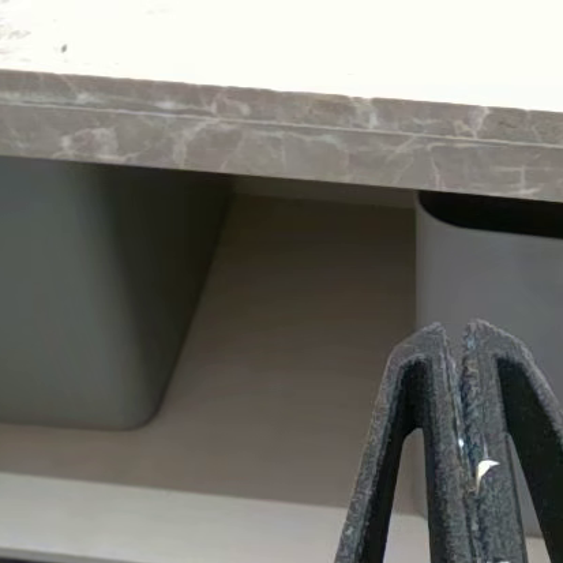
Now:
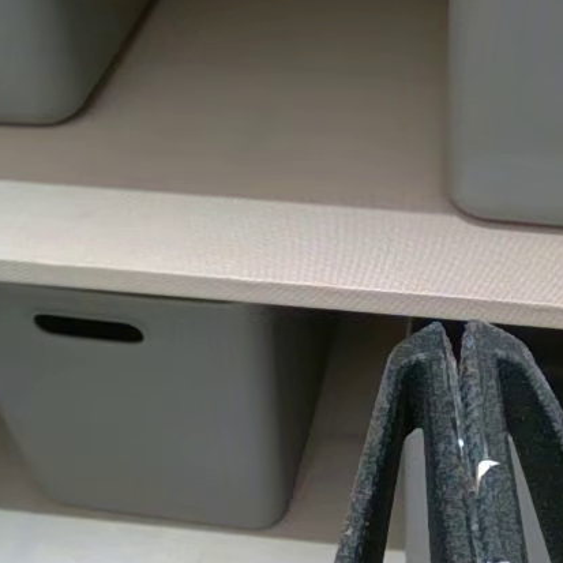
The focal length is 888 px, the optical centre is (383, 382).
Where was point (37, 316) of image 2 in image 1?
hidden
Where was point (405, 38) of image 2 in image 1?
[394, 335]
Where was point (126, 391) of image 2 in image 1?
out of view
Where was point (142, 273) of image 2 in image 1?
[211, 559]
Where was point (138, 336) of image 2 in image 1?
hidden
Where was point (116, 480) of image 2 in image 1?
out of view
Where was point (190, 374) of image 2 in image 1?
out of view
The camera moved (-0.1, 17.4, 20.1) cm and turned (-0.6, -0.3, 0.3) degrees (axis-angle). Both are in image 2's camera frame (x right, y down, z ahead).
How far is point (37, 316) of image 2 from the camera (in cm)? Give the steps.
Same point in image 1: hidden, so can't triangulate
Depth ≈ 58.6 cm
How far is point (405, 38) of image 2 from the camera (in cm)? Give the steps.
Same point in image 1: (394, 335)
Lens distortion: small
Without the rotation = (394, 335) rotated by (0.6, 0.3, -0.3) degrees = (398, 326)
Parallax in y = 326 - 38 = 288 px
Pixels from centre = 326 - 382 = -56 px
Depth = (focal length * move down - pixels from centre * move ahead) / parallax = (888 * 17.4 - (-56) * 20.1) / 288 = (15451.2 - (-1125.6)) / 288 = 16576.8 / 288 = 57.6 cm
